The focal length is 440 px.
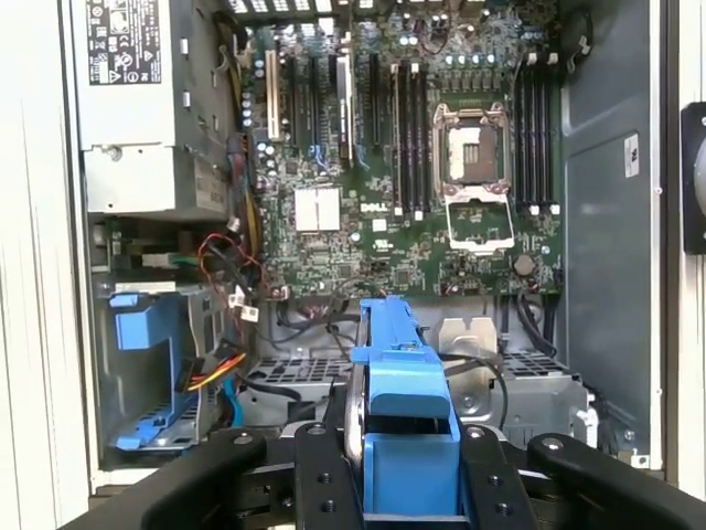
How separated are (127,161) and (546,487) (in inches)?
12.18

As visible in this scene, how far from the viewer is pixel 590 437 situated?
310 mm

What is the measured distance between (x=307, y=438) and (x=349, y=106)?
322 mm

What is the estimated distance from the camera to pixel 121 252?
1.095ft

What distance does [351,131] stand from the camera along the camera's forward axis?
0.372 m

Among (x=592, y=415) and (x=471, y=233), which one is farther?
(x=471, y=233)

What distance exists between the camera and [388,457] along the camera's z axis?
101 mm

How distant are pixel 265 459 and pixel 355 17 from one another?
0.447 meters

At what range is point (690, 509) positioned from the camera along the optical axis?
0.271 ft

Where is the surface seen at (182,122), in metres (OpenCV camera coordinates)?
(-0.122, -0.107, 0.313)

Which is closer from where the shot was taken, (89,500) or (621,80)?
(89,500)

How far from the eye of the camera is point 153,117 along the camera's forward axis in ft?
0.978

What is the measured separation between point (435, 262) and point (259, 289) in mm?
178

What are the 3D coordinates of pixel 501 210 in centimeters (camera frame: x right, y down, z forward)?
(15.2, -6.2, 44.4)

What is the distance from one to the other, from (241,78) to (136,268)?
0.729 ft

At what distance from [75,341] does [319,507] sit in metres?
0.292

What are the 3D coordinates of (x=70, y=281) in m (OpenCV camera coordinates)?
(-0.196, 0.007, 0.301)

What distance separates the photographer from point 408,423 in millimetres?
106

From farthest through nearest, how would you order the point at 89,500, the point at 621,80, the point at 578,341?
the point at 578,341, the point at 621,80, the point at 89,500

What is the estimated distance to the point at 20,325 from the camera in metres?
0.480

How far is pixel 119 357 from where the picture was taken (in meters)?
0.342

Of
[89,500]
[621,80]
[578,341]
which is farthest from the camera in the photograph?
[578,341]

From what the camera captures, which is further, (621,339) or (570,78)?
(570,78)
